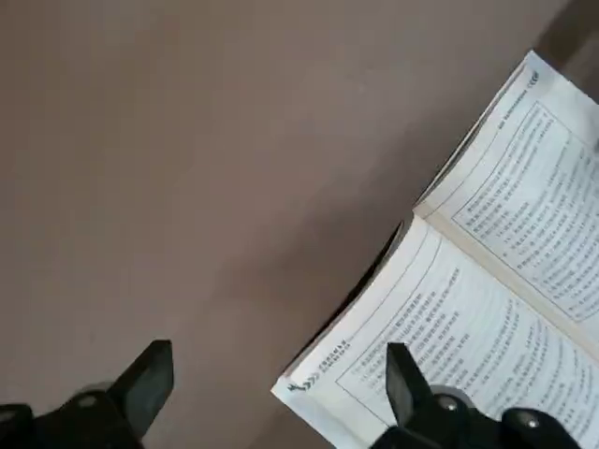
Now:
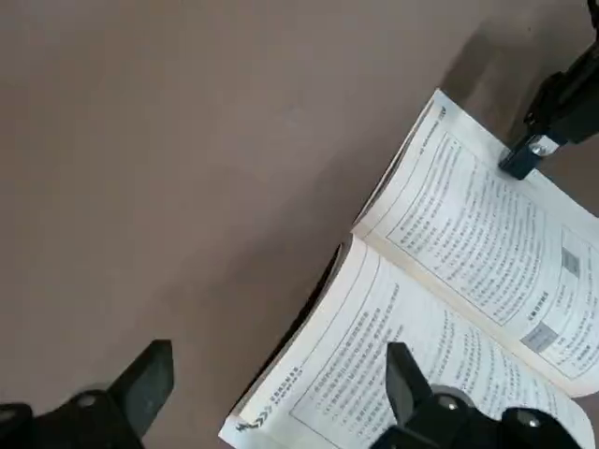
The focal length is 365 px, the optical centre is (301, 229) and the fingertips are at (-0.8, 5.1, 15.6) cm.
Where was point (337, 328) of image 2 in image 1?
[388, 308]
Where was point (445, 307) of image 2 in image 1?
[510, 296]
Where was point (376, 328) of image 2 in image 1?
[428, 311]
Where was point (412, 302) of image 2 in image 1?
[472, 288]
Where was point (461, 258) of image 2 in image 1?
[536, 246]
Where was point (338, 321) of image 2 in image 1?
[389, 301]
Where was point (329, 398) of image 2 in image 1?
[375, 374]
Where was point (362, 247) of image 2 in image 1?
[423, 227]
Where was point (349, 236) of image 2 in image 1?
[411, 214]
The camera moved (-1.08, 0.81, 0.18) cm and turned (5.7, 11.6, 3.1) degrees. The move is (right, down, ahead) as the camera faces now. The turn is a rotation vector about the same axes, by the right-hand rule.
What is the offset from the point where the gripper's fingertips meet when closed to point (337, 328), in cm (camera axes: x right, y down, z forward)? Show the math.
In image 1: (388, 308)
Lens distortion: small
Without the rotation = (388, 308) rotated by (-5.7, -11.6, -3.1) degrees = (319, 341)
Parallax in x = 319 - 337 = -18 px
Pixels from centre = 319 - 301 = 18 px
Depth = (focal length × move right - pixels from centre × move ahead) / parallax = (365 × (-1.08) - 18 × 0.18) / (-18) = (-394.2 - 3.24) / (-18) = -397.44 / (-18) = 22.1 cm
Right of the camera = (x - centre x) × depth / focal length = (337 - 301) × 22.1 / 365 = 2.2 cm
Down from the camera = (y - centre y) × depth / focal length = (328 - 229) × 22.1 / 365 = 6.0 cm
From the fingertips = (right, down, depth) - fingertips = (2.2, 6.0, 22.1) - (-0.8, 5.1, 15.6) = (3.0, 0.9, 6.5) cm
Would the fingertips close on that exact spot? no
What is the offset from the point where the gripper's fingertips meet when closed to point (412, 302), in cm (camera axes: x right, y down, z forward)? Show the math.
In image 1: (472, 288)
Lens distortion: small
Without the rotation = (472, 288) rotated by (-5.7, -11.6, -3.1) degrees = (395, 314)
Parallax in x = 395 - 412 = -17 px
Pixels from centre = 395 - 301 = 94 px
Depth = (focal length × move right - pixels from centre × move ahead) / parallax = (365 × (-1.08) - 94 × 0.18) / (-17) = (-394.2 - 16.92) / (-17) = -411.12 / (-17) = 24.2 cm
Right of the camera = (x - centre x) × depth / focal length = (412 - 301) × 24.2 / 365 = 7.4 cm
Down from the camera = (y - centre y) × depth / focal length = (302 - 229) × 24.2 / 365 = 4.8 cm
From the fingertips = (right, down, depth) - fingertips = (7.4, 4.8, 24.2) - (-0.8, 5.1, 15.6) = (8.2, -0.3, 8.6) cm
Would the fingertips close on that exact spot? no
